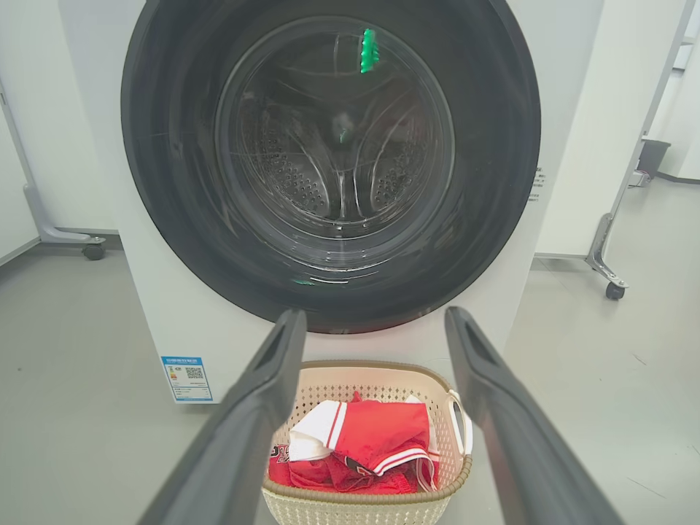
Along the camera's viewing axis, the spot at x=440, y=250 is 19.1 inches out.
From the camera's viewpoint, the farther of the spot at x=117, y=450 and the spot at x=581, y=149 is the spot at x=581, y=149.
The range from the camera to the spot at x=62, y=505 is 17.1 inches.
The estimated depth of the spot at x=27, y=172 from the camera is 40.1 inches.
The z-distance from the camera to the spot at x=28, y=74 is 35.6 inches.
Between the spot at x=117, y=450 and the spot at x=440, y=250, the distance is 21.8 inches.
